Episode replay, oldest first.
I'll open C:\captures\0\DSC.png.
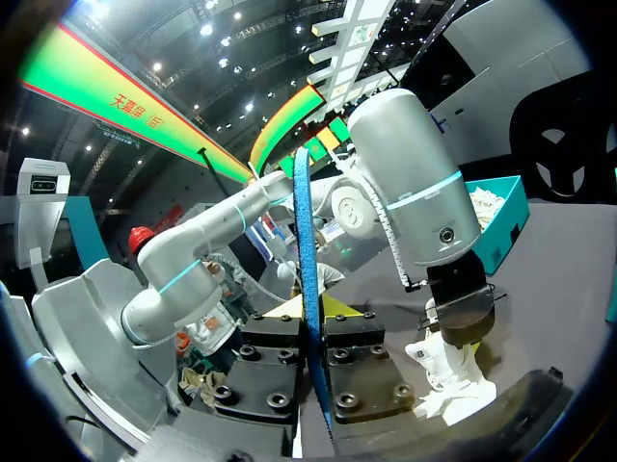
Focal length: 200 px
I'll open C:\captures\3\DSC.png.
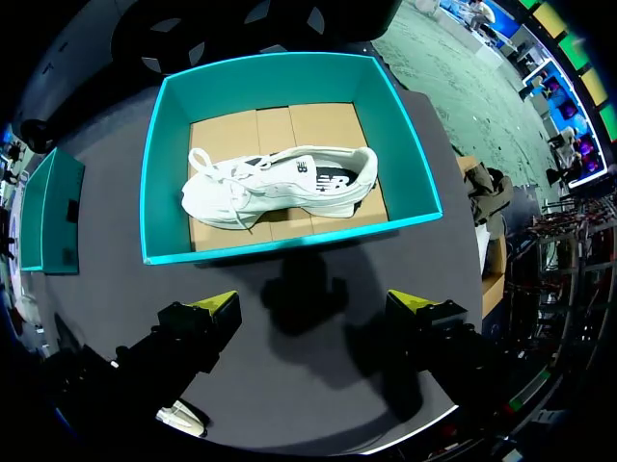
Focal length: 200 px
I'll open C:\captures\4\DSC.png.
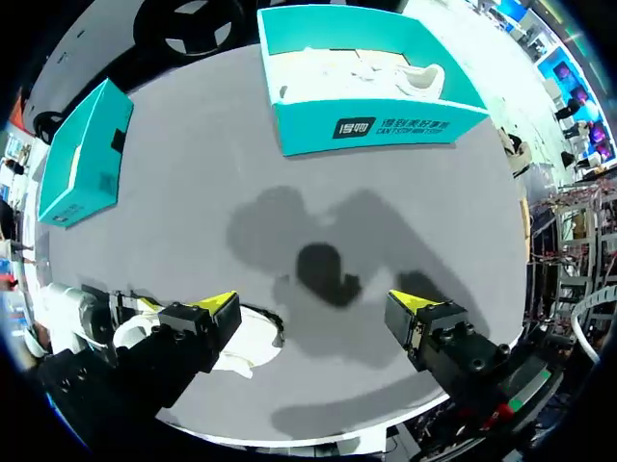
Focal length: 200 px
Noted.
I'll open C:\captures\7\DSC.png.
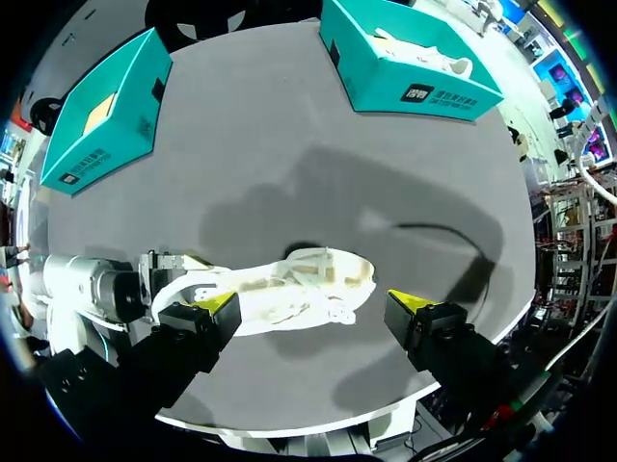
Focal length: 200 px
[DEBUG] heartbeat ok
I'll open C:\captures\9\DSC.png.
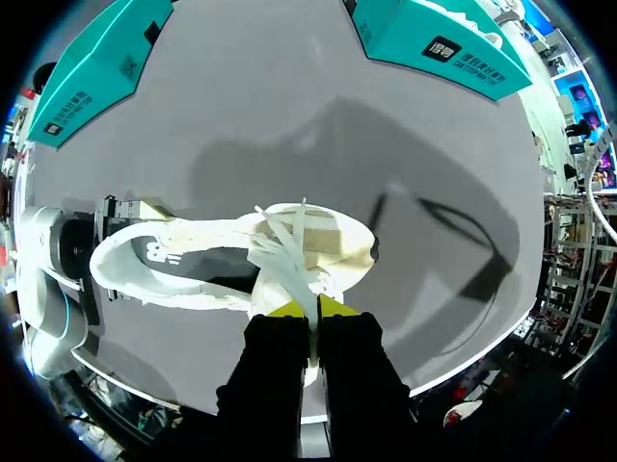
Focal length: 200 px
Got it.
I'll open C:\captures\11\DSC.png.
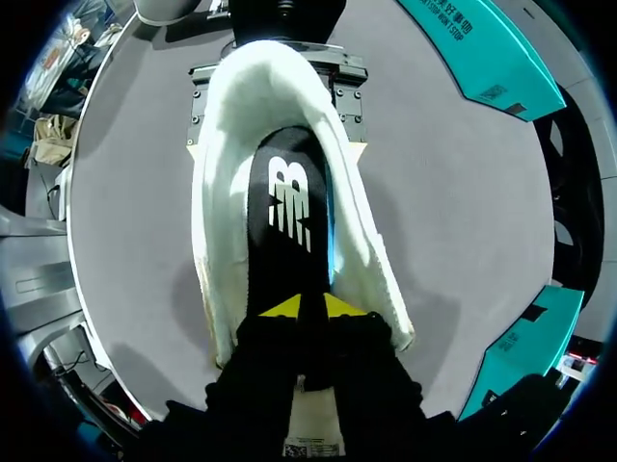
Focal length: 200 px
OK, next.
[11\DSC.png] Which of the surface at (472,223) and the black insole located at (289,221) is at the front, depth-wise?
black insole located at (289,221)
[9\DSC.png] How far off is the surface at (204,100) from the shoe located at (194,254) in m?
0.20
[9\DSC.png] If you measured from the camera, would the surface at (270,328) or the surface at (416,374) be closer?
surface at (270,328)
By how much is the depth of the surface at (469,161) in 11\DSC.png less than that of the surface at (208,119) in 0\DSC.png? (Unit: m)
5.21
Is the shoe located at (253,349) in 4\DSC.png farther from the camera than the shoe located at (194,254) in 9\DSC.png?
yes
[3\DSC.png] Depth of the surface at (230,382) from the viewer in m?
0.27
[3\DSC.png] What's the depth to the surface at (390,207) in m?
0.34
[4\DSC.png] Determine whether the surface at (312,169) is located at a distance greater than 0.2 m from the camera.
yes
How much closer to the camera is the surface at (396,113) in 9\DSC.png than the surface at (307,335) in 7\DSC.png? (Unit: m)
0.04
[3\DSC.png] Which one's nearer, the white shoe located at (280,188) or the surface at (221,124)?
white shoe located at (280,188)
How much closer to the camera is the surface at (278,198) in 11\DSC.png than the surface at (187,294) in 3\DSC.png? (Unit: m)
0.16
